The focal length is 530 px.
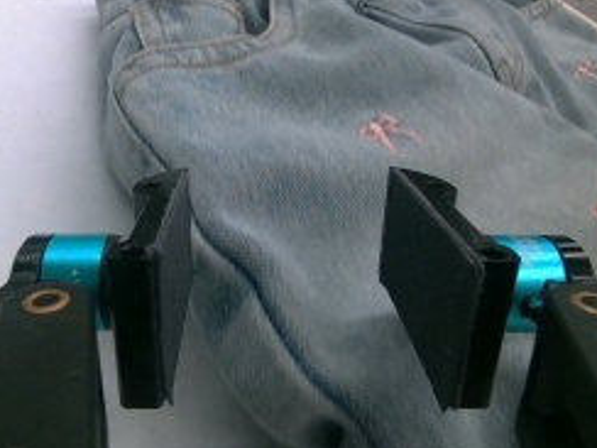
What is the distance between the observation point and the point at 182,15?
0.198 metres

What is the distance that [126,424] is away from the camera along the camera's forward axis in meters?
0.122

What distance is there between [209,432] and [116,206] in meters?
0.074

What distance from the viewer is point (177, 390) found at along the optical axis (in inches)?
5.22

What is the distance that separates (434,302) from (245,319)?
3.8 cm

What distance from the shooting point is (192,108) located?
0.540 ft

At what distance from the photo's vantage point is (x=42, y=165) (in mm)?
162

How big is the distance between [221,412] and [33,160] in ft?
0.323

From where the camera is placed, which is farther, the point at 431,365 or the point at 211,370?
the point at 211,370

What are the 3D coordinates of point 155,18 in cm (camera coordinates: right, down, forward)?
(-5.5, -7.9, 19.6)

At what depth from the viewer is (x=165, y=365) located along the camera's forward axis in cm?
8.0

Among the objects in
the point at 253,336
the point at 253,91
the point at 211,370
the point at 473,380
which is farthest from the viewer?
the point at 253,91

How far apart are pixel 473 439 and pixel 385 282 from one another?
0.105 ft

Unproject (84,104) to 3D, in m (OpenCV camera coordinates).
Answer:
(-0.079, -0.044, 0.187)

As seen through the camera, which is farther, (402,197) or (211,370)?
(211,370)

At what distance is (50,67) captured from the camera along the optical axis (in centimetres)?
19.2

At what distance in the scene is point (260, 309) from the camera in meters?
0.109

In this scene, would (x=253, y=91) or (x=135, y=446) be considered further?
(x=253, y=91)

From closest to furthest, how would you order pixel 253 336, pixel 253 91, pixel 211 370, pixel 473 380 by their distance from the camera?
1. pixel 473 380
2. pixel 253 336
3. pixel 211 370
4. pixel 253 91

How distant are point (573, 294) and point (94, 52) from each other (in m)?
0.197

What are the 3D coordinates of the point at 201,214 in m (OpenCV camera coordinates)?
(-0.023, -0.002, 0.126)

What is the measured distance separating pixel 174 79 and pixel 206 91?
1.1 cm

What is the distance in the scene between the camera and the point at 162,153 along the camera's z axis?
0.481 feet
